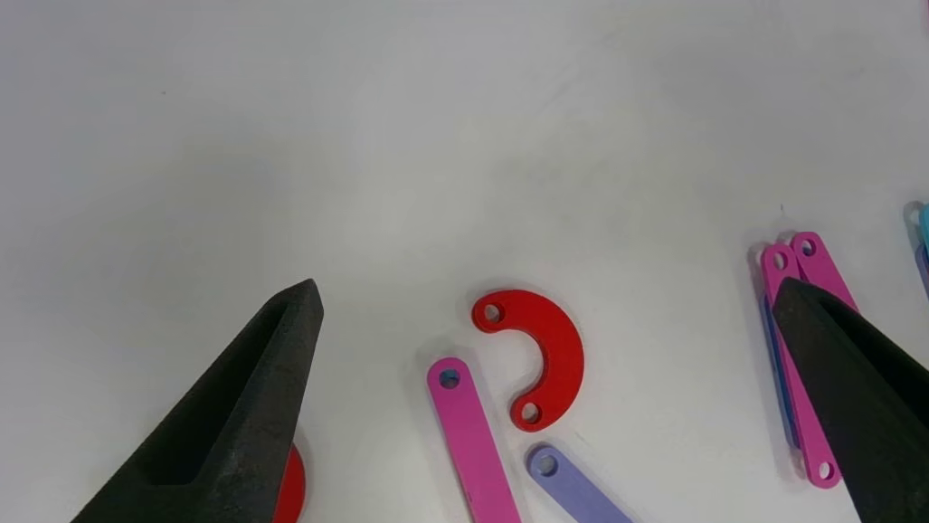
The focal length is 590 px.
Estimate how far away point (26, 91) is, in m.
0.25
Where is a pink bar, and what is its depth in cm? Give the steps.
Location: (474, 455)
Opposite edges: (466, 503), (509, 489)
Apparent span = √((509 − 466)² + (503 − 489)²) = 45 px
Physical span ≈ 2.0 cm
Depth = focal length × physical span ÷ apparent span = 590 × 2.0 ÷ 45 = 26.2 cm
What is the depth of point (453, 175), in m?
0.28
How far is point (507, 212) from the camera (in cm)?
28.7
